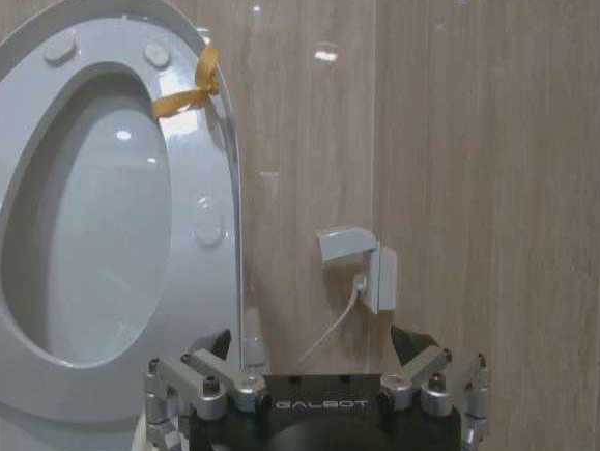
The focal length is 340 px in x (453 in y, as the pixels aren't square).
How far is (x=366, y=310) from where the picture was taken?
75.6cm

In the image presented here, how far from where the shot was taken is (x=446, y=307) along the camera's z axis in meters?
0.498

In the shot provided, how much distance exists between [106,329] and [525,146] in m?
0.539

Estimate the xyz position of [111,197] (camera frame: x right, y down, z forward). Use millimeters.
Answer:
(-268, -30, 474)

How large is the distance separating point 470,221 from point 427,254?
4.79 inches

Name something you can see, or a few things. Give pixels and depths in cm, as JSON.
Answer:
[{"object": "lid", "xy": [79, 252], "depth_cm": 45.9}]

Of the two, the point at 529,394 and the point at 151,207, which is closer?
the point at 529,394

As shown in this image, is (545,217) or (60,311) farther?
(60,311)

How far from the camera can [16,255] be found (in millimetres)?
417

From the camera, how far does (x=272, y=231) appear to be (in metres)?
0.752

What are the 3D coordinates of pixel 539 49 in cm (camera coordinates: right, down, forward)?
(24.8, -13.7, 34.5)

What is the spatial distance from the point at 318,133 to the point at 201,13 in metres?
0.332

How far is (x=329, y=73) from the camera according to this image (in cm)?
79.1

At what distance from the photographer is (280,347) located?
739mm

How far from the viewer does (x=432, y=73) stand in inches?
22.47

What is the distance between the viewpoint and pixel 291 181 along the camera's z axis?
0.763 meters

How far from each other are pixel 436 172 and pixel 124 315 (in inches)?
19.51

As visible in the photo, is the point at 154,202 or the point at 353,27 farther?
the point at 353,27
